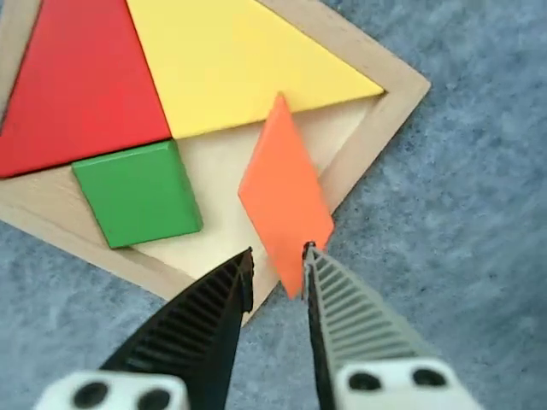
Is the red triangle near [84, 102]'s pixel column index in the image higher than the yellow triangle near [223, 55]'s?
No
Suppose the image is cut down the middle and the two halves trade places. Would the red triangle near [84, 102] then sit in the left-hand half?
No
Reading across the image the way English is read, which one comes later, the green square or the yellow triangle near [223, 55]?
The yellow triangle
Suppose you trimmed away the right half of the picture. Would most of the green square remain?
Yes
